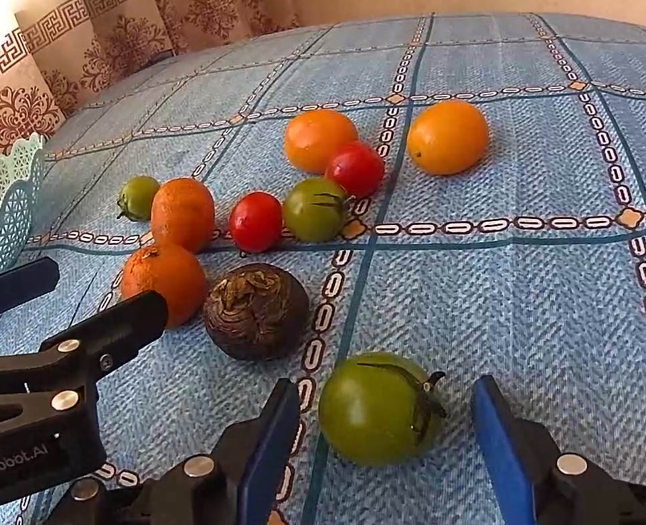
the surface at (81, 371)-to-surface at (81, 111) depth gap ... 40.7 cm.
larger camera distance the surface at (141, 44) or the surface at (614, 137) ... The surface at (141, 44).
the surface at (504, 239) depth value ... 15.6 cm.
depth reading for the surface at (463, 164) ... 18.5 cm.
